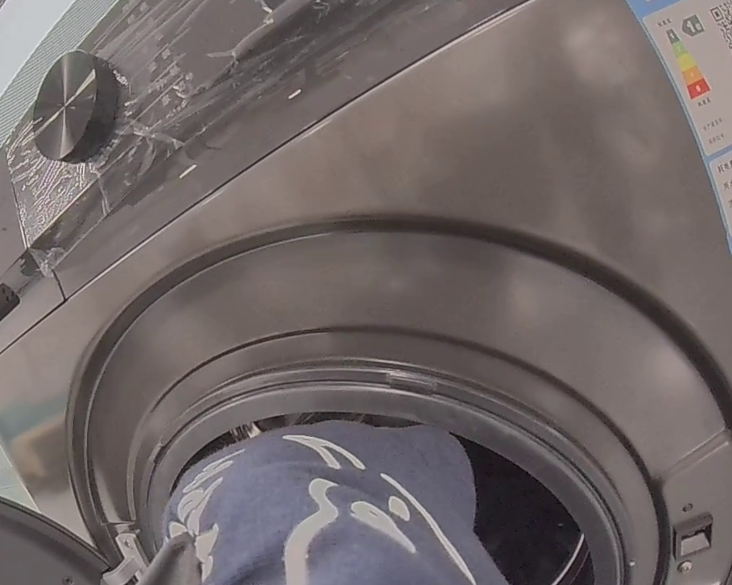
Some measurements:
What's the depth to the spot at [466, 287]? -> Roughly 17.8 cm from the viewpoint.
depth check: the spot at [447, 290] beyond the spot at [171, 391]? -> No.
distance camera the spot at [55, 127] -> Around 16.5 cm.
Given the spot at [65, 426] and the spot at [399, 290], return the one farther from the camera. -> The spot at [65, 426] sits farther back.
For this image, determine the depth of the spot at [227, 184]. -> The camera is 17.4 cm from the spot at [227, 184].
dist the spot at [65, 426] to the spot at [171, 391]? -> I'd say 11.1 cm.
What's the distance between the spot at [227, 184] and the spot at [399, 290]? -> Roughly 8.7 cm.
